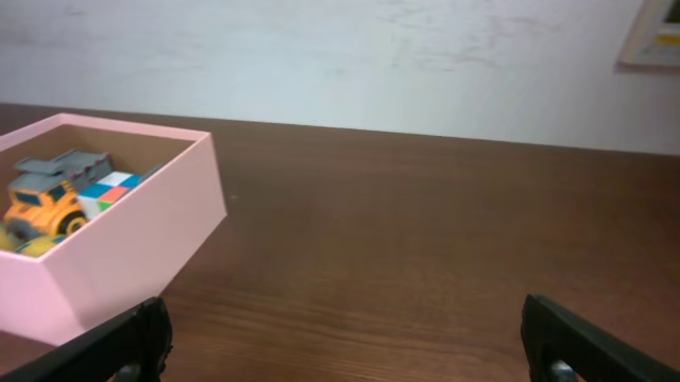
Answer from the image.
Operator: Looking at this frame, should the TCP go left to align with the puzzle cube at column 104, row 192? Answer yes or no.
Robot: Yes
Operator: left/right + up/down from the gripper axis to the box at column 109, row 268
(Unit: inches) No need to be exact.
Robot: 6 in to the left; 3 in down
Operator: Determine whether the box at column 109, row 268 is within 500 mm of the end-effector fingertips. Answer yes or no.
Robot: Yes
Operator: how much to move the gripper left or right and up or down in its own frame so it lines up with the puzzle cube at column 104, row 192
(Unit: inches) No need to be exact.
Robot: 9 in to the left; 3 in down
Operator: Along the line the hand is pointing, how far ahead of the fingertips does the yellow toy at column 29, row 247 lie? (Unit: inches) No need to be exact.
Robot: About 5 in
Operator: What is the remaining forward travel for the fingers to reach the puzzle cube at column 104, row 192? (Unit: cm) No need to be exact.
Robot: About 24 cm
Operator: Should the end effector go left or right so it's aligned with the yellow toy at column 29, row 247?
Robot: Left
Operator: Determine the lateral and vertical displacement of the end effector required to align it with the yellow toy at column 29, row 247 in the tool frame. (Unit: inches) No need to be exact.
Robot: 9 in to the left; 3 in down
